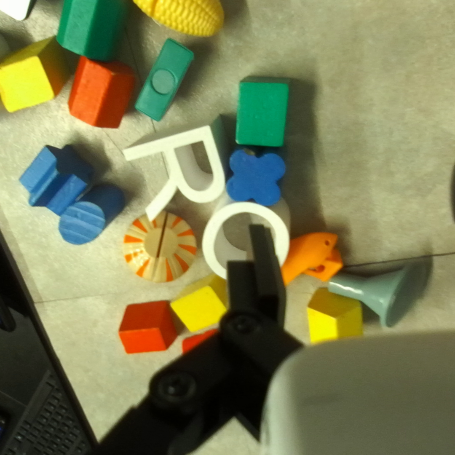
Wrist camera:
### check: width of the blue clover-shaped block near (259, 168) < 7 cm? (Y/N)
Y

### What distance separates the blue clover-shaped block near (259, 168) from the camera (centimetres)? Leave out the unit.
29.5

